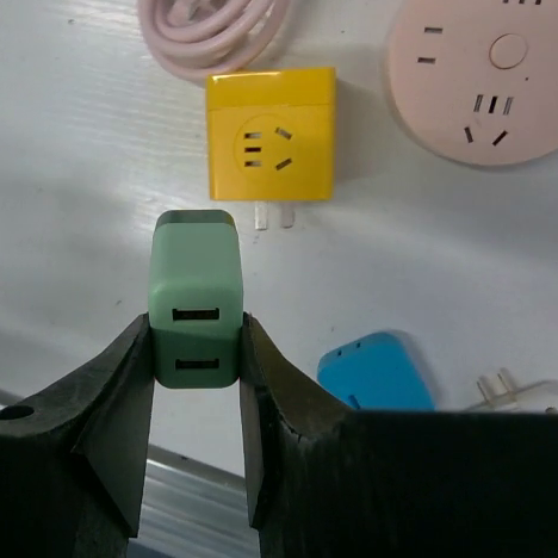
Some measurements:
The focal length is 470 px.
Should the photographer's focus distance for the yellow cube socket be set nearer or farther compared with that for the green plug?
farther

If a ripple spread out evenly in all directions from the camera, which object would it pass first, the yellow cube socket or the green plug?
the green plug

